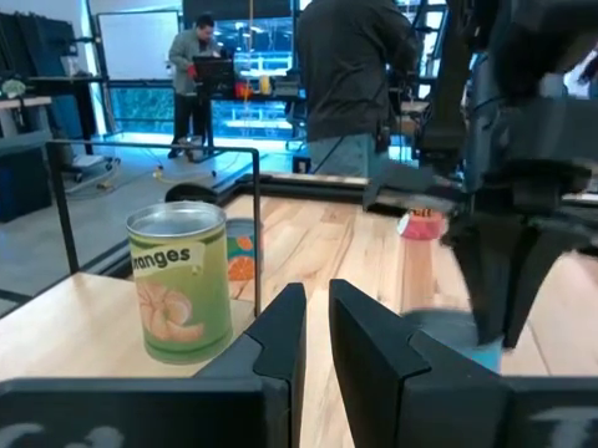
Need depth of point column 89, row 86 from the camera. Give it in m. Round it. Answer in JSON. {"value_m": 4.45}
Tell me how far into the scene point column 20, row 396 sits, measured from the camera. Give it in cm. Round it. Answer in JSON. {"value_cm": 3}
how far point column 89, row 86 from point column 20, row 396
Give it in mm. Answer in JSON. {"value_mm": 5248}
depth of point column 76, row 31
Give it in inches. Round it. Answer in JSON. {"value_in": 174}
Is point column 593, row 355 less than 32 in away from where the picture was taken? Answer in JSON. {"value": true}
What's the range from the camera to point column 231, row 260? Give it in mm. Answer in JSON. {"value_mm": 471}
